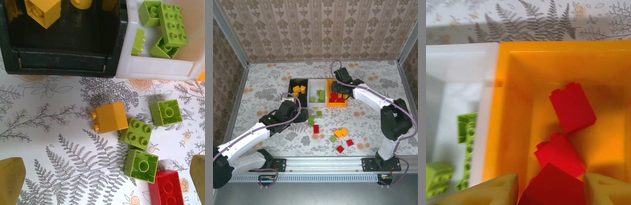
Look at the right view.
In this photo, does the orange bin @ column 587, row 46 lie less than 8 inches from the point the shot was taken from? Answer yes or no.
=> yes
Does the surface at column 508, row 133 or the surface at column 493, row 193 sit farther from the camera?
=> the surface at column 508, row 133
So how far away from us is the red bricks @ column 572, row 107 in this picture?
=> about 7.0 inches
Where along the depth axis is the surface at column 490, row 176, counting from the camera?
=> about 5.5 inches
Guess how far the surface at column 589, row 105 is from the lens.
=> about 6.9 inches
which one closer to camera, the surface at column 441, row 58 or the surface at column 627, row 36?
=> the surface at column 441, row 58
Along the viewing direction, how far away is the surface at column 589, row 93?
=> about 8.1 inches
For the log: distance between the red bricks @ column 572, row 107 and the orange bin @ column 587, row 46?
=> about 2.3 inches
